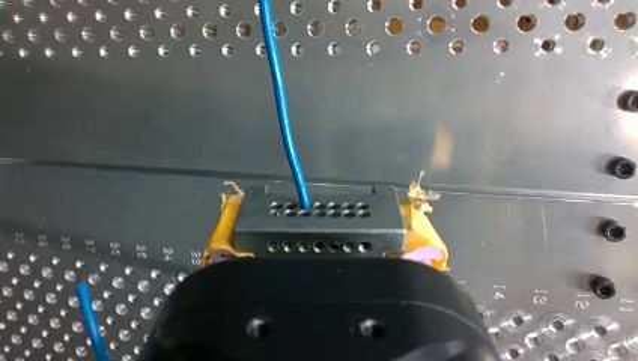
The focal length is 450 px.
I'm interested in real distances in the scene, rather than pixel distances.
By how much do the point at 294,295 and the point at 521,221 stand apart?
184mm

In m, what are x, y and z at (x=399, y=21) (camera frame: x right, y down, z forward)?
(0.040, -0.080, 0.221)

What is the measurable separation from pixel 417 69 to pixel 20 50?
9.67 inches

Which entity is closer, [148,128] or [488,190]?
[488,190]

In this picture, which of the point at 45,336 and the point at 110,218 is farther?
the point at 45,336

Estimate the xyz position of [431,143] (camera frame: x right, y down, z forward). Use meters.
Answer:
(0.058, -0.022, 0.231)

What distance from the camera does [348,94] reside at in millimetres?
236

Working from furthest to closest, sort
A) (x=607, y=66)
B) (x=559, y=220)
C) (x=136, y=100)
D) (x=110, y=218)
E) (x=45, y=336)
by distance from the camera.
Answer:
(x=45, y=336)
(x=110, y=218)
(x=136, y=100)
(x=559, y=220)
(x=607, y=66)

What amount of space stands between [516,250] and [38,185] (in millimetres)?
302

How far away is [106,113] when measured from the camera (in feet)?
0.91

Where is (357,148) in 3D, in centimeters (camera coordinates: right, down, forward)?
(2.1, -2.0, 24.2)

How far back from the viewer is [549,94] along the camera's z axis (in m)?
0.21

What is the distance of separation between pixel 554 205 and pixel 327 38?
0.14 metres

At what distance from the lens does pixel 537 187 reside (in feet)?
0.73

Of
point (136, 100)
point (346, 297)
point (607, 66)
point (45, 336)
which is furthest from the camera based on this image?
point (45, 336)

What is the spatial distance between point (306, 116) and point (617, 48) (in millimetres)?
148

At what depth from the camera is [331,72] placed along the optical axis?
0.24 metres

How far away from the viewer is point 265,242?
0.11m

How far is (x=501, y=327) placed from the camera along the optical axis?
244 mm

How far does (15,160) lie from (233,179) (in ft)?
0.53

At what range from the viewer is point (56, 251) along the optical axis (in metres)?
0.32

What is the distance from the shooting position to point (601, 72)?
0.20 m

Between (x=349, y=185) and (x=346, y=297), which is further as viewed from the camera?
(x=349, y=185)
